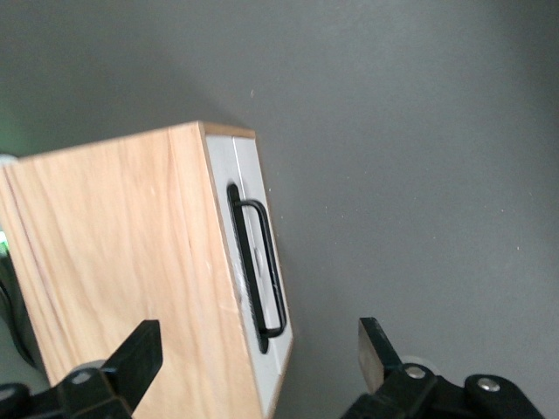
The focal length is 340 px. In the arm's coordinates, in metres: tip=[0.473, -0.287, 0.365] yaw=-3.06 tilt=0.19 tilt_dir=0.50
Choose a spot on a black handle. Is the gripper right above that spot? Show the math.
Black handle: pixel (266, 333)
Spot straight below the gripper: (317, 213)
Gap right in the picture ≈ -0.049 m
Gap up in the picture ≈ -0.119 m
Picture right, in the arm's axes = (cos(yaw), sin(yaw)) = (cos(-3.06), sin(-3.06)) = (-0.997, -0.082)
Picture up, in the arm's axes = (-sin(yaw), cos(yaw)) = (0.082, -0.997)
Move = gap right × picture right + gap up × picture up = -0.049 × (-0.997, -0.082) + (-0.119) × (0.082, -0.997) = (0.039, 0.123) m
Goal = tip + move = (0.473, -0.287) + (0.039, 0.123) = (0.512, -0.164) m
Length of the move = √(0.039² + 0.123²) = 0.129 m
Lined up (within 0.02 m)? 0.129 ≥ 0.02, so no
